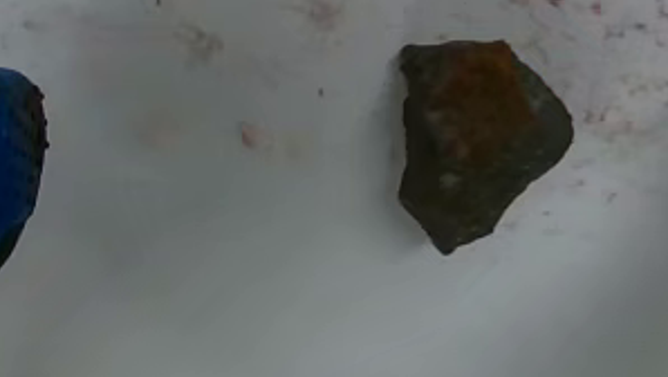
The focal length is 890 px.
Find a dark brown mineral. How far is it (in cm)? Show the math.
Pixel: (485, 129)
Opposite edges: (486, 43), (486, 234)
Size in the image = 234 − 43 = 191 px
True size ≈ 2.6 cm
Depth = focal length × true size / size in the image = 890 × 2.6 / 191 = 12.1 cm
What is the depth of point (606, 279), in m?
0.14
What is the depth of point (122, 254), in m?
0.14
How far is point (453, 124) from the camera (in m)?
0.11
